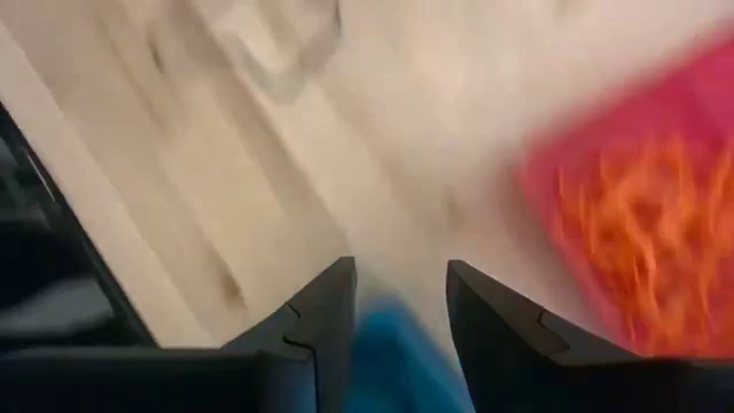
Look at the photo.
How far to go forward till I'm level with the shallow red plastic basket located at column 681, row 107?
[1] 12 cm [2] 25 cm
[1]
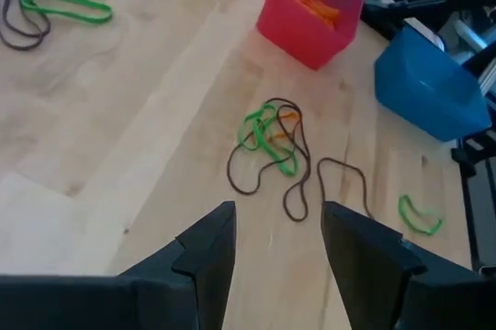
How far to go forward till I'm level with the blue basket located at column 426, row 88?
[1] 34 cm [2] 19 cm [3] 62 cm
[1]
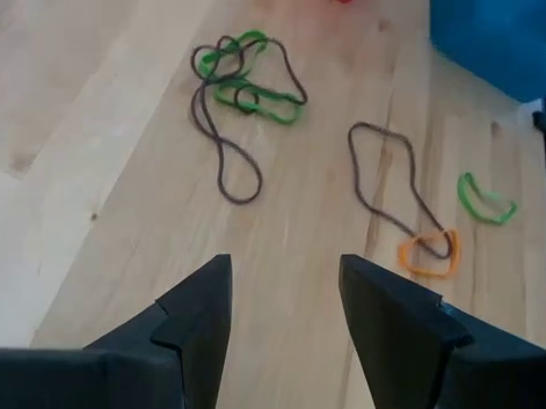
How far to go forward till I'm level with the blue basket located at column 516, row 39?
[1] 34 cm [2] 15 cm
[1]
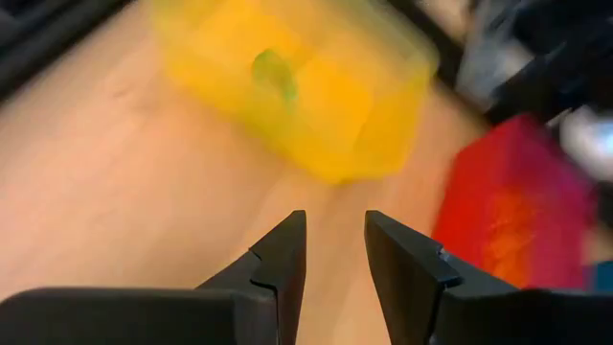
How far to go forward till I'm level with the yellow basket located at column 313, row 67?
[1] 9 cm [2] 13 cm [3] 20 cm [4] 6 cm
[3]
